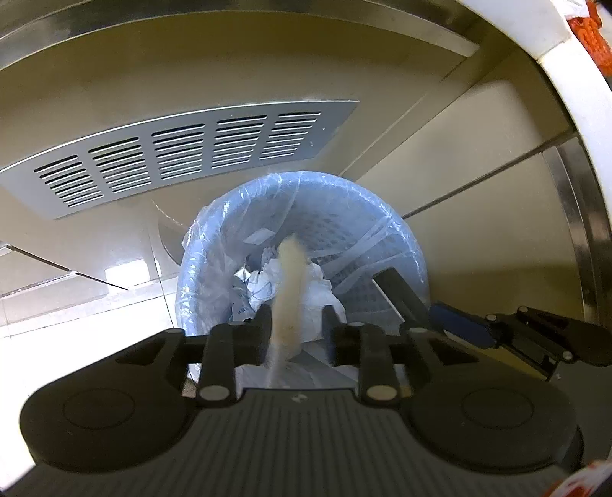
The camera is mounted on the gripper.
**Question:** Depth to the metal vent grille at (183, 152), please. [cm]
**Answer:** 16.2 centimeters

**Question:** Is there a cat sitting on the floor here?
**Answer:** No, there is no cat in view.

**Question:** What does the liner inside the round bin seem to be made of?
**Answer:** Thin clear plastic

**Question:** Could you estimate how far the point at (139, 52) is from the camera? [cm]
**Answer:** 7.8 centimeters

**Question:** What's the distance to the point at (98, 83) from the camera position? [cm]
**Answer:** 8.1 centimeters

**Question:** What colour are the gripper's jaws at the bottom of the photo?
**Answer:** The gripper's jaws are black.

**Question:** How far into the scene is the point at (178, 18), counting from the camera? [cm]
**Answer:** 7.0 centimeters

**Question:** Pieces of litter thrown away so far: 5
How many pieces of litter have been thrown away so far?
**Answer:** 5 pieces

